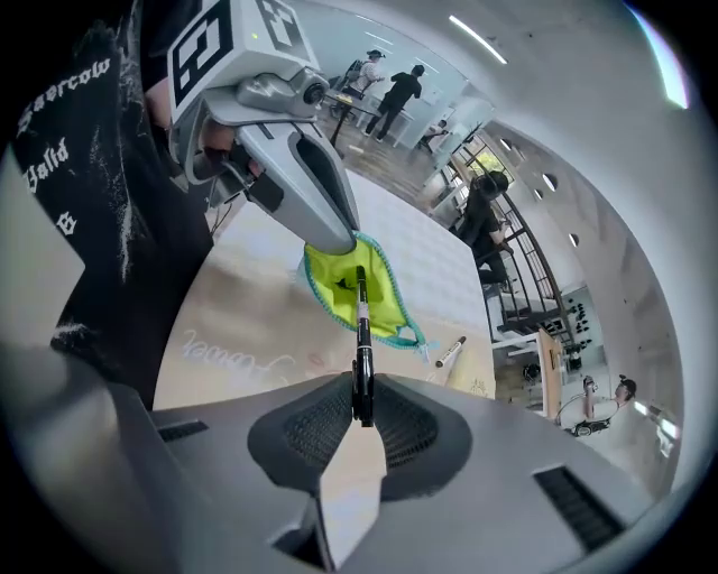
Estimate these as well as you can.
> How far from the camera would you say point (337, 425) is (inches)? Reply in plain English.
Measured from the camera, point (337, 425) is 3.2 in away.
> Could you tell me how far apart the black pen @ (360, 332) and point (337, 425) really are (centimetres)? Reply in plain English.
The real-world distance between the black pen @ (360, 332) and point (337, 425) is approximately 6.4 cm.
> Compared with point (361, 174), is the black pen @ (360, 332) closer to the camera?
yes
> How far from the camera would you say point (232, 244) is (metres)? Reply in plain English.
The estimated depth of point (232, 244) from the camera is 0.236 m.
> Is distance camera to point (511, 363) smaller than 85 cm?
no
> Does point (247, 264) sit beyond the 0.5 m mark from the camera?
no
